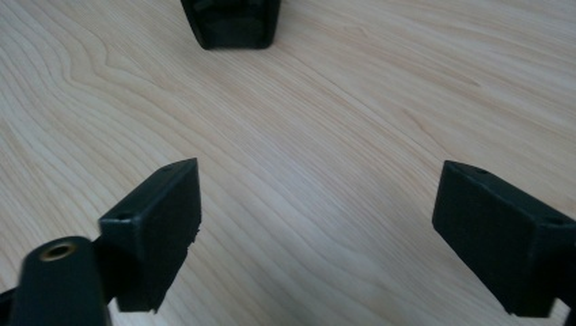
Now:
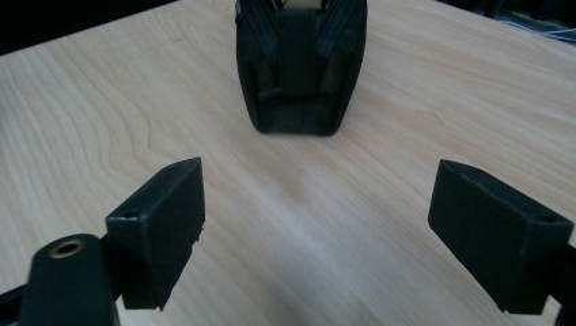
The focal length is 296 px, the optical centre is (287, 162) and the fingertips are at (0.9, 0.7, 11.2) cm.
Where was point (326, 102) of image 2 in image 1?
[256, 14]
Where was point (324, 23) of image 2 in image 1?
out of view
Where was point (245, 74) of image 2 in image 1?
out of view
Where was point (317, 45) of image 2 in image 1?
out of view
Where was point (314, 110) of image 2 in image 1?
[247, 25]
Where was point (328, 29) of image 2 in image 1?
out of view
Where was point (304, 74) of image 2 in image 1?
out of view
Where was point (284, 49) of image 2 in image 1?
out of view
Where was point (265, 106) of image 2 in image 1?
[204, 21]
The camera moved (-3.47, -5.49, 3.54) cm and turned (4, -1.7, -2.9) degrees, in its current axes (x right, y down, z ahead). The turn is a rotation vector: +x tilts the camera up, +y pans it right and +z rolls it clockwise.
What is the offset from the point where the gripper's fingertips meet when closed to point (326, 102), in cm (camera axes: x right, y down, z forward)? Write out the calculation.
Match in image 1: (256, 14)
Lens distortion: small
Corrected for the turn = (256, 14) rotated by (-4, 1.7, 2.9) degrees = (272, 38)
Shift in y = 38 - 102 = -64 px
Pixels from centre = 38 - 162 = -124 px
Depth = (focal length * move down - pixels from centre * move ahead) / shift = (296 * (-5.49) - (-124) * 3.54) / (-64) = (-1625.04 - (-438.96)) / (-64) = -1186.08 / (-64) = 18.5 cm
Right of the camera = (x - centre x) * depth / focal length = (326 - 287) * 18.5 / 296 = 2.4 cm
Down from the camera = (y - centre y) * depth / focal length = (102 - 162) * 18.5 / 296 = -3.8 cm
From the fingertips = (right, down, depth) - fingertips = (2.4, -3.8, 18.5) - (0.9, 0.7, 11.2) = (1.5, -4.5, 7.3) cm
Between the fingers? no
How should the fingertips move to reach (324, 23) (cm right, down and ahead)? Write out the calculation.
Match in image 1: out of view, so can't triangulate
Depth ~ 15.9 cm
Right of the camera = (x - centre x) * depth / focal length = (324 - 287) * 15.9 / 296 = 2.0 cm
Down from the camera = (y - centre y) * depth / focal length = (23 - 162) * 15.9 / 296 = -7.5 cm
From the fingertips = (right, down, depth) - fingertips = (2.0, -7.5, 15.9) - (0.9, 0.7, 11.2) = (1.1, -8.2, 4.7) cm
Between the fingers? no
